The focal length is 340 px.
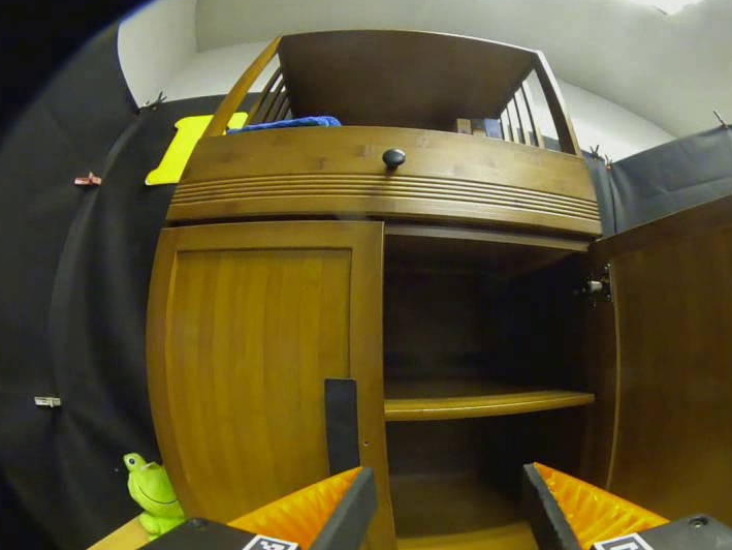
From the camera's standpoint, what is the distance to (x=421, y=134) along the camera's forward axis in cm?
41.1

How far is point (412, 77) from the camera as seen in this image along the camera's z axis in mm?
706

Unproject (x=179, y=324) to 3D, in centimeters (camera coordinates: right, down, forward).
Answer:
(-22.1, 5.4, 33.7)

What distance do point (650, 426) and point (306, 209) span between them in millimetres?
473

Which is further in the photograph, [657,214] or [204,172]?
[657,214]

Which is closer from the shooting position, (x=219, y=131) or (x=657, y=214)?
(x=219, y=131)

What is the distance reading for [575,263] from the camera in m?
0.398

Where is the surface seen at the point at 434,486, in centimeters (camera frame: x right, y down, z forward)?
(12.2, 52.0, 57.2)

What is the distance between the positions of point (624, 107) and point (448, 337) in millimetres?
3007

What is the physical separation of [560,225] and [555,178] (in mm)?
89

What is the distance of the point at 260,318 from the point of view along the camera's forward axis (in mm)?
343

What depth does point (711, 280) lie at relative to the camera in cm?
17.2

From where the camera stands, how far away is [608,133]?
1740mm

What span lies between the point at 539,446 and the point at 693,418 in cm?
35.6

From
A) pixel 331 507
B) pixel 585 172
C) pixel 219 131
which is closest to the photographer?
pixel 331 507

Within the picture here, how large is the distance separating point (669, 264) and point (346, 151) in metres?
0.403

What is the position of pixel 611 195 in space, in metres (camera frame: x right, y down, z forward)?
(1.054, -0.450, 1.140)

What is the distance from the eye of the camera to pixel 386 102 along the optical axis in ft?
2.676

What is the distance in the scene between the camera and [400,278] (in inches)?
28.47

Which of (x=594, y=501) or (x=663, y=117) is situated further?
(x=663, y=117)

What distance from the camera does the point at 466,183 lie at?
0.383m

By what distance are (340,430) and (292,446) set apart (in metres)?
0.074

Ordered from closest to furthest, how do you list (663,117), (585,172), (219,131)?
(585,172)
(219,131)
(663,117)
